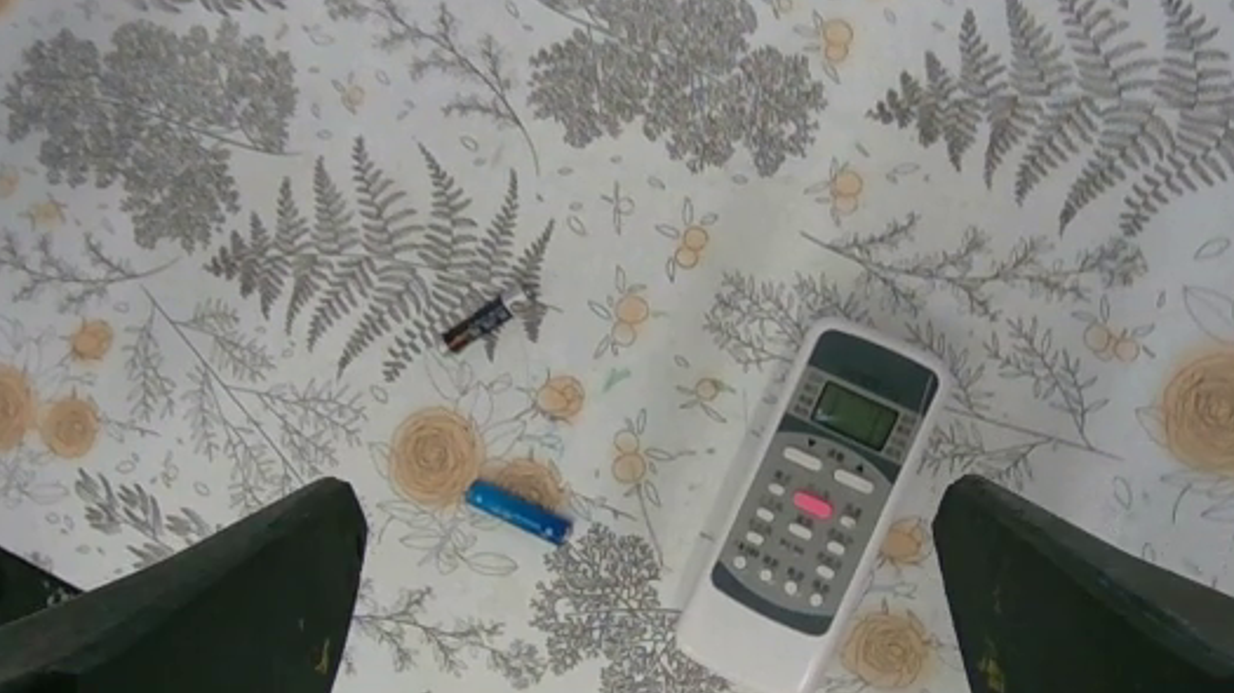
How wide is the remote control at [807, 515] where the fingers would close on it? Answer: 5.3 centimeters.
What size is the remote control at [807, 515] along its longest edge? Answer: 13.1 centimeters.
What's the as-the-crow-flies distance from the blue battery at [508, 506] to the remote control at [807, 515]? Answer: 11.4 centimeters.
